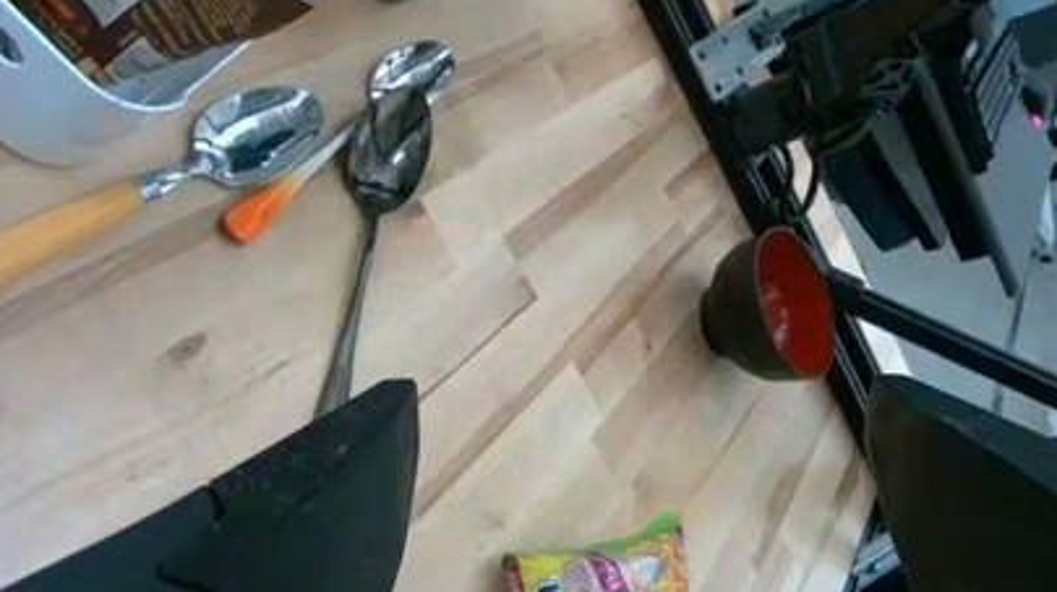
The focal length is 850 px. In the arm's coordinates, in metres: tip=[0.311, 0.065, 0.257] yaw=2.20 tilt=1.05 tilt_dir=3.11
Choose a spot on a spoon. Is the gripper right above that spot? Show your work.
Spoon: pixel (259, 126)
Spot straight below the gripper: (10, 542)
Error right in the image ≈ 0.053 m
Error up in the image ≈ 0.179 m
Image right, in the arm's axes = (cos(yaw), sin(yaw)) = (cos(2.20), sin(2.20)) = (-0.589, 0.808)
Image up, in the arm's axes = (-sin(yaw), cos(yaw)) = (-0.808, -0.589)
Move = error right * image right + error up * image up = 0.053 * (-0.589, 0.808) + 0.179 * (-0.808, -0.589) = (-0.176, -0.063) m
Goal = tip + move = (0.311, 0.065) + (-0.176, -0.063) = (0.135, 0.002) m
Distance to move = sqrt((-0.176)^2 + (-0.063)^2) = 0.187 m
Lined up (within 0.02 m)? 0.187 >= 0.02, so no
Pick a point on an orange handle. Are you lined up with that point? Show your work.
Orange handle: pixel (254, 215)
Spot straight below the gripper: (10, 542)
Error right in the image ≈ 0.063 m
Error up in the image ≈ 0.144 m
Image right, in the arm's axes = (cos(yaw), sin(yaw)) = (cos(2.20), sin(2.20)) = (-0.589, 0.808)
Image up, in the arm's axes = (-sin(yaw), cos(yaw)) = (-0.808, -0.589)
Move = error right * image right + error up * image up = 0.063 * (-0.589, 0.808) + 0.144 * (-0.808, -0.589) = (-0.153, -0.034) m
Goal = tip + move = (0.311, 0.065) + (-0.153, -0.034) = (0.158, 0.031) m
Distance to move = sqrt((-0.153)^2 + (-0.034)^2) = 0.157 m
Lined up (within 0.02 m)? 0.157 >= 0.02, so no
